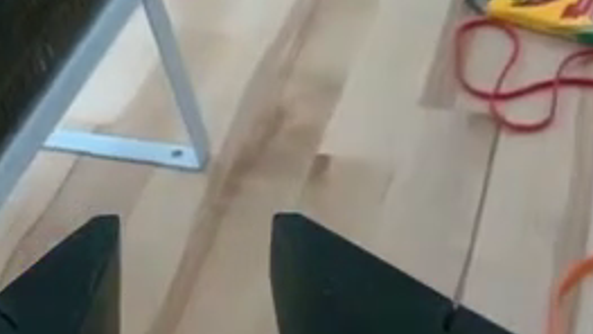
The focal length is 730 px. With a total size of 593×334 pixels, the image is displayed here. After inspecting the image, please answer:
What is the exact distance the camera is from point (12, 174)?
10.01 inches

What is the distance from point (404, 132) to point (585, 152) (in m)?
0.084

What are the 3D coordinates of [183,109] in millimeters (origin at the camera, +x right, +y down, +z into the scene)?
(-61, -31, 390)

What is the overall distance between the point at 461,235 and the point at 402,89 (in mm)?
106

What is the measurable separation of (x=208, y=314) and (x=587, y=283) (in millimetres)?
163

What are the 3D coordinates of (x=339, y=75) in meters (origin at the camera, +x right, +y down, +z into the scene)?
(0.023, -0.056, 0.457)

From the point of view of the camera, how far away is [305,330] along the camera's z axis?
9.4 cm

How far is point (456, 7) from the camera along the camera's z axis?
0.480 m

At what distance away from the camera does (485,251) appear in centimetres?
36.0

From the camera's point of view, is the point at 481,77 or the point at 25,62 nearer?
the point at 25,62

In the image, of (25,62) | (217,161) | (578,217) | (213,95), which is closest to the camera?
(25,62)

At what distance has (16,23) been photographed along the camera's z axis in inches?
9.35

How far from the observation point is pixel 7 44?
23.6 cm

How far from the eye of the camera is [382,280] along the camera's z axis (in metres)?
0.086

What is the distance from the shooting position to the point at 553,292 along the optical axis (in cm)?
34.3

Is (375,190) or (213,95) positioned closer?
(375,190)

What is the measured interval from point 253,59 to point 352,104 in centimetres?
8.1

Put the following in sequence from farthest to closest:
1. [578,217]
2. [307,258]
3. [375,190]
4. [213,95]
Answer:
1. [213,95]
2. [375,190]
3. [578,217]
4. [307,258]

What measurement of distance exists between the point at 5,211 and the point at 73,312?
384 millimetres

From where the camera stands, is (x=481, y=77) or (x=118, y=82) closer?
(x=481, y=77)

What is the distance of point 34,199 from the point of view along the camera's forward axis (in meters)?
0.426

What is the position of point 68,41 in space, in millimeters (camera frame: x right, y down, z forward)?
(-90, -49, 276)

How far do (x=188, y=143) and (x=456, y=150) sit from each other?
0.149 m
